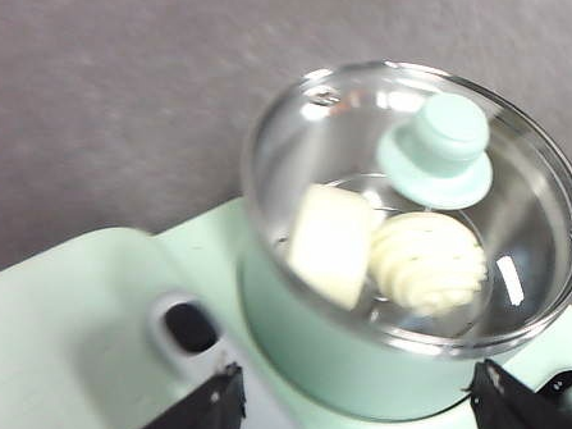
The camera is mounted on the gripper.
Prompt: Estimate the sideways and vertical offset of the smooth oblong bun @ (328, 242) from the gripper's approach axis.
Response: 0.015 m to the left, then 0.021 m down

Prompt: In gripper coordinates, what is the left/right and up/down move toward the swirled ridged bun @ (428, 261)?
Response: 0.031 m to the right, then 0.033 m down

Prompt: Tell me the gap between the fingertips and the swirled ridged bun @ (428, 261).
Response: 0.151 m

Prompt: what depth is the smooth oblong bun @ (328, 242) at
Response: 0.261 m

